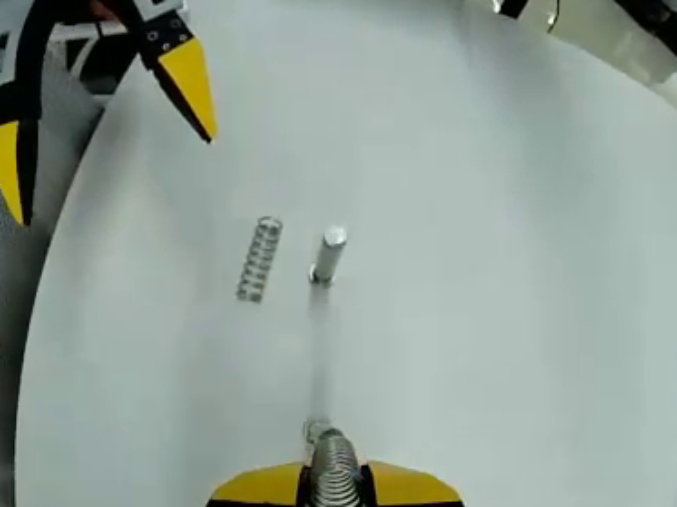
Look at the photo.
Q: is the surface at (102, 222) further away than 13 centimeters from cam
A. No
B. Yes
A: B.
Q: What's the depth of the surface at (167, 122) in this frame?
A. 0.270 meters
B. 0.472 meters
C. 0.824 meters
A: A.
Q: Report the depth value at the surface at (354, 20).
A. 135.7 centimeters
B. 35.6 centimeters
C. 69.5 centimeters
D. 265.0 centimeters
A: B.
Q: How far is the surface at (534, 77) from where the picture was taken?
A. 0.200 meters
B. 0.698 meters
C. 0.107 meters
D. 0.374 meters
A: D.
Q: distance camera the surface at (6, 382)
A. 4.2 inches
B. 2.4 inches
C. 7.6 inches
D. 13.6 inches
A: C.
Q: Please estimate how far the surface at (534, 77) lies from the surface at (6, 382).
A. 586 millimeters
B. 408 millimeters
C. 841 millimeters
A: A.
